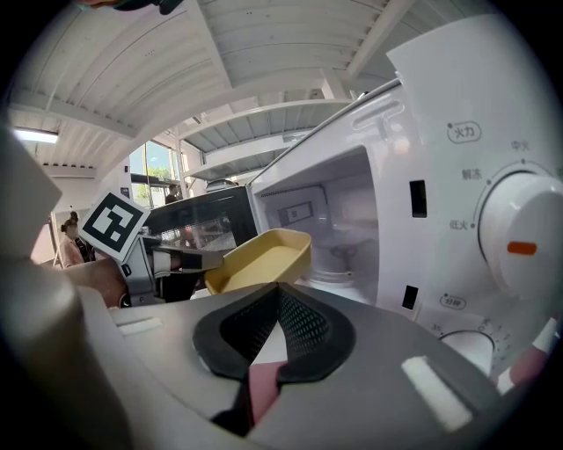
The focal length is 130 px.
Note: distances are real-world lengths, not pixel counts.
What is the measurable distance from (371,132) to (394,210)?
0.057 meters

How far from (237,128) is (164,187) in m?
5.125

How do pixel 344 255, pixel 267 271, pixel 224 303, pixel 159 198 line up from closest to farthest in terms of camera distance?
1. pixel 224 303
2. pixel 267 271
3. pixel 344 255
4. pixel 159 198

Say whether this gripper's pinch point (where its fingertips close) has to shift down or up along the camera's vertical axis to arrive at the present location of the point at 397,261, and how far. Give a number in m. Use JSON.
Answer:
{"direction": "up", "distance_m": 0.021}

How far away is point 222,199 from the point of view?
0.311 meters

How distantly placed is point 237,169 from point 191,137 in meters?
0.636

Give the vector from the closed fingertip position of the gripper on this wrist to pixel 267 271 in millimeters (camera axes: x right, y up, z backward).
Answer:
(-14, -34, -106)

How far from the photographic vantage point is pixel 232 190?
0.316 m

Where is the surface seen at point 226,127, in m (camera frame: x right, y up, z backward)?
(-0.574, 0.976, -1.192)

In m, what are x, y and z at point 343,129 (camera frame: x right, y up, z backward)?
(0.051, 0.073, -0.090)

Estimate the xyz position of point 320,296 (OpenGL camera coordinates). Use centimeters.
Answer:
(2.7, -5.3, -8.1)

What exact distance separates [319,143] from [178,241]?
37.2 centimetres

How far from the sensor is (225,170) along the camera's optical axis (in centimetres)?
134.3

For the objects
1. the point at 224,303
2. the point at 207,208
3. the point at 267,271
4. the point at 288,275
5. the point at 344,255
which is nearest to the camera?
the point at 224,303

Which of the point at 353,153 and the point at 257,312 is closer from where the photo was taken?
the point at 257,312

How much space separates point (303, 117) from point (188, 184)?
1.475 m

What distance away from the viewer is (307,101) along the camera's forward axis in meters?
1.031

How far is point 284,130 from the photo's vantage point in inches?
61.86

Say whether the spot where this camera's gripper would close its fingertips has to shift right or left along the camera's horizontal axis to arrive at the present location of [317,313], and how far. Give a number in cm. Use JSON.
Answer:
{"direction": "right", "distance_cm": 2.7}

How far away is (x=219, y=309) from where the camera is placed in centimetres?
6.0

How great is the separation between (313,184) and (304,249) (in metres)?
0.290

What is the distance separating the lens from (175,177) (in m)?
4.823

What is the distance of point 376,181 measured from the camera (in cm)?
8.1

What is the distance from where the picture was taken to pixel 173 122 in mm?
1481

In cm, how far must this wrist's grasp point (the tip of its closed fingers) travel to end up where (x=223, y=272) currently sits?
13.1

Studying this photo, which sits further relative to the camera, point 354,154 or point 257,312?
point 354,154

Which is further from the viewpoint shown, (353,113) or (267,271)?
(267,271)
